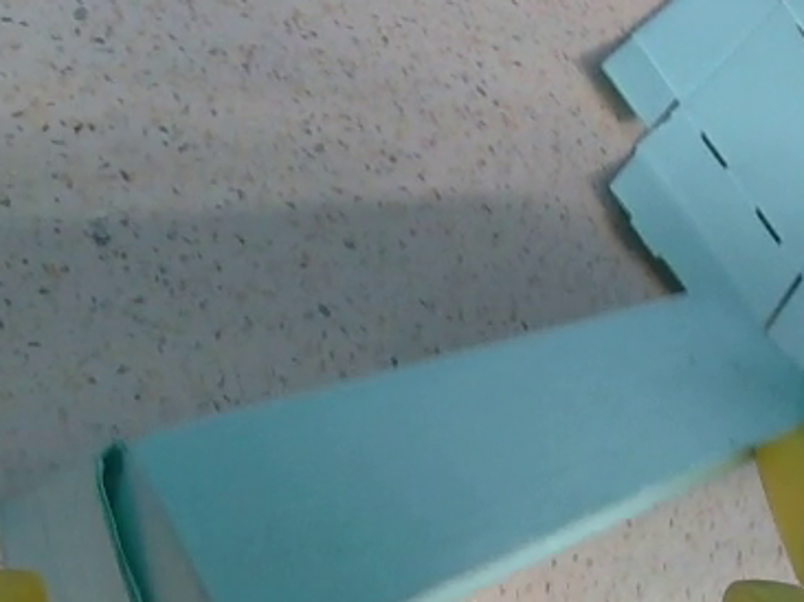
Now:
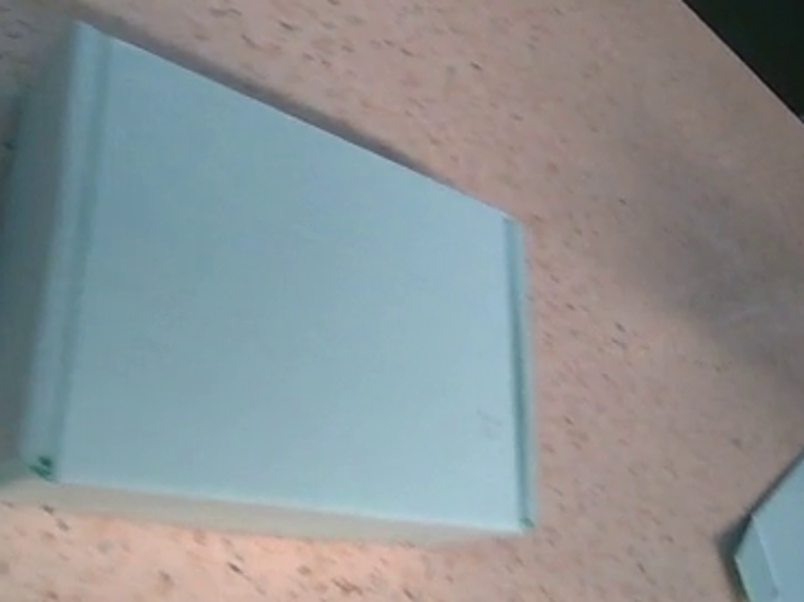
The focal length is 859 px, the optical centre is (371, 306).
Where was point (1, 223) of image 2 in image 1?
out of view
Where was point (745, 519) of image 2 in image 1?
[624, 39]
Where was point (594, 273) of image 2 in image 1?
out of view
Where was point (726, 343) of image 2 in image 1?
out of view
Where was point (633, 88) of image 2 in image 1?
out of view
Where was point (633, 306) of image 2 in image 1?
out of view
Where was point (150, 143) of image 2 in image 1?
out of view
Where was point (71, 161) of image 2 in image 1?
out of view
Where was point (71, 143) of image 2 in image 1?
out of view
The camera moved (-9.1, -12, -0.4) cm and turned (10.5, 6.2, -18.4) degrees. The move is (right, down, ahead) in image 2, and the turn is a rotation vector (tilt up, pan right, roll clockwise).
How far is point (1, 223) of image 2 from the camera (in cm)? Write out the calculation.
Same point in image 1: out of view, so can't triangulate
Depth by eye ≈ 21.0 cm
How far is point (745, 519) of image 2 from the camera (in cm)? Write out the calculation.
Same point in image 1: (624, 39)
Lens distortion: small
Corrected for the turn = (624, 39) rotated by (-10.5, -6.2, 18.4) degrees = (563, 279)
Parallax in y = 279 − 519 = -240 px
Pixels from centre = 279 − 306 = -27 px
Depth = (focal length × move down − pixels from centre × move ahead) ÷ parallax = (859 × (-12) − (-27) × (-0.4)) ÷ (-240) = (-10308 − 10.8) ÷ (-240) = -10318.8 ÷ (-240) = 43.0 cm
